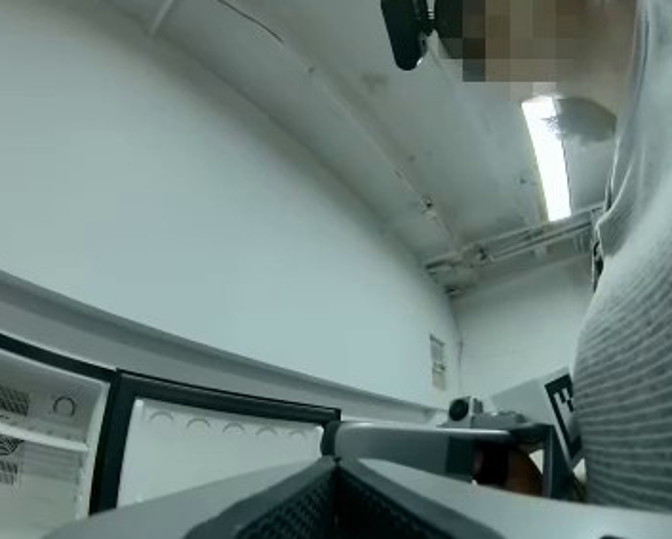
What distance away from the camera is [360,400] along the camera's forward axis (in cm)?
181.7

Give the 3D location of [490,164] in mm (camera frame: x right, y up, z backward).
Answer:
(1334, 947, -2344)

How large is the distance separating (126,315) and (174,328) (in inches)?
7.39

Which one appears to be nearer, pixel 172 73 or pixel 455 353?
pixel 172 73

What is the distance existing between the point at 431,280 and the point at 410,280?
553mm

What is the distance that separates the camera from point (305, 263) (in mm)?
1712

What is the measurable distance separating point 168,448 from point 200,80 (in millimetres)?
1946

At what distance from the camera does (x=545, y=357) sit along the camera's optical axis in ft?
8.641

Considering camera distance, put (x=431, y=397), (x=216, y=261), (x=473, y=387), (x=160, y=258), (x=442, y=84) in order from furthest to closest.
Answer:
1. (x=473, y=387)
2. (x=431, y=397)
3. (x=442, y=84)
4. (x=216, y=261)
5. (x=160, y=258)

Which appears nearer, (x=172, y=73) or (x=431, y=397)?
(x=172, y=73)

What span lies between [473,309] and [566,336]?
113.9 centimetres

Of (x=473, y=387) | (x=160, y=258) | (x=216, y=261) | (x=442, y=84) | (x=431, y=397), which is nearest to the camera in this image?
(x=160, y=258)

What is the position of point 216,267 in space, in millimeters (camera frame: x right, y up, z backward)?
(-541, 18, -1250)

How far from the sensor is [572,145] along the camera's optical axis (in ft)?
6.677

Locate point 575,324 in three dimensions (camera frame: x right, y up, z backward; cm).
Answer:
(262.8, -51.3, -259.1)

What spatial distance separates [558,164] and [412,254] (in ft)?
5.226

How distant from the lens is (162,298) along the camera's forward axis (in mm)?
1025

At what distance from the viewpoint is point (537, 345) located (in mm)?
2743

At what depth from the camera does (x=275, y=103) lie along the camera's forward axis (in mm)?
1864

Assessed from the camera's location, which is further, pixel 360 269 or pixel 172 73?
pixel 360 269

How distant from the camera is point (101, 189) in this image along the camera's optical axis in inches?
37.94

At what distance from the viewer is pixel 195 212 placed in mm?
1262

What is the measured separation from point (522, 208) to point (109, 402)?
3.300 meters
